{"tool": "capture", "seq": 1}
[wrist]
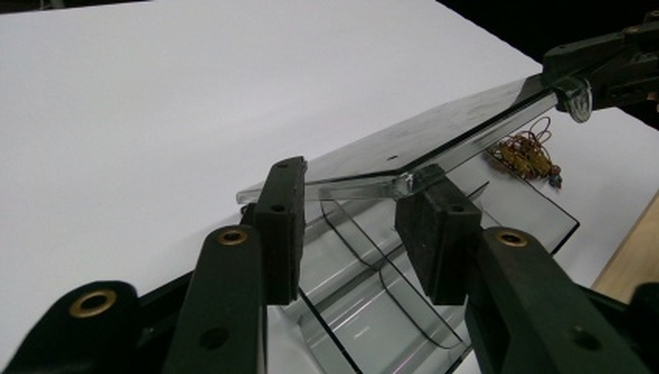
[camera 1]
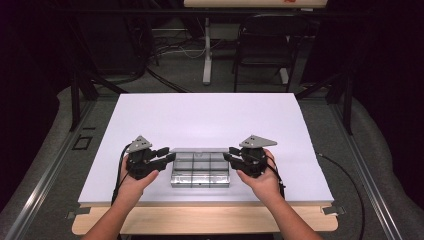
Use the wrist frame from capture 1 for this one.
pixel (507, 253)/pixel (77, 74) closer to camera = Pixel (507, 253).
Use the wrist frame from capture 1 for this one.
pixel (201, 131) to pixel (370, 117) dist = 15.5 centimetres.
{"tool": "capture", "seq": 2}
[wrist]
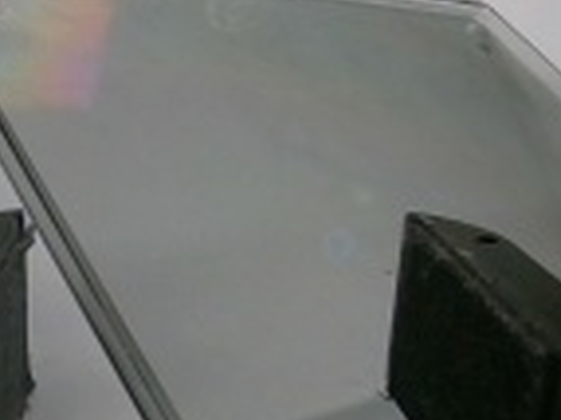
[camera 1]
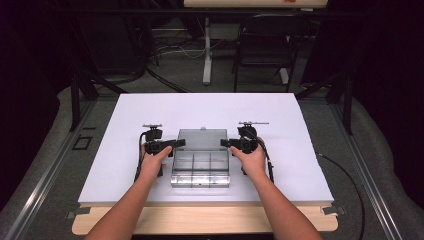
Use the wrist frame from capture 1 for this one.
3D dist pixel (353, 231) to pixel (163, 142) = 15.9 centimetres.
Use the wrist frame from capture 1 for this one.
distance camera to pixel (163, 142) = 25.7 centimetres.
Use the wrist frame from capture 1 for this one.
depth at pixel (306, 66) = 36.5 centimetres.
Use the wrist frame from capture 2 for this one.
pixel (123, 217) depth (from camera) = 14.0 centimetres.
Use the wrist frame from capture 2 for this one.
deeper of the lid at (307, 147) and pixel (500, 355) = The lid at (307, 147).
